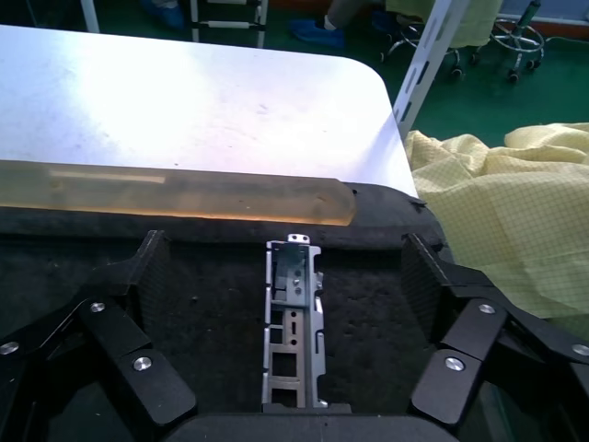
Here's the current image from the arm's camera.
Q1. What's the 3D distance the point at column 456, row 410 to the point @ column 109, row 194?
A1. The Euclidean distance from the point at column 456, row 410 to the point @ column 109, row 194 measures 0.273 metres.

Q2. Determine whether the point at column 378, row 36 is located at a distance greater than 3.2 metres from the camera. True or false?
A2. False.

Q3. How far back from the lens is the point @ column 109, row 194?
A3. In this image, the depth of the point @ column 109, row 194 is roughly 0.285 metres.

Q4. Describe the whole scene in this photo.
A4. Two black gripper fingers reach in from the sides, with a slotted metal part between them over a dark surface. Beyond it are a translucent amber bar and a white tabletop with a rounded corner. Yellow checked fabric hangs at the right, and stools and people's feet are visible on a green floor in the background.

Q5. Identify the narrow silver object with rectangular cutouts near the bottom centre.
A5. It is a slotted metal bracket or rail.

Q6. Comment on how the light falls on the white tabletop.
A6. A bright glare washes out part of the tabletop, mostly toward the left.

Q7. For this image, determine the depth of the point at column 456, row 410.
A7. Measured from the camera, the point at column 456, row 410 is 0.075 metres away.

